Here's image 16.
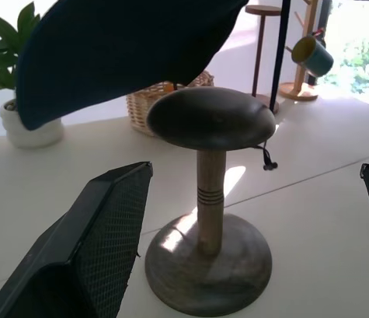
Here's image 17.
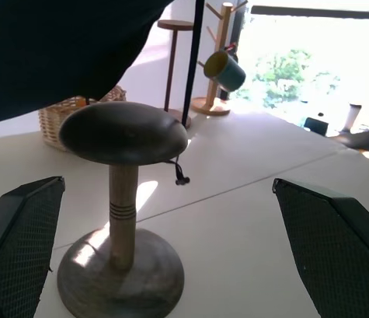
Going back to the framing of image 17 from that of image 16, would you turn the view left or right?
right
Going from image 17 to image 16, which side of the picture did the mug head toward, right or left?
right
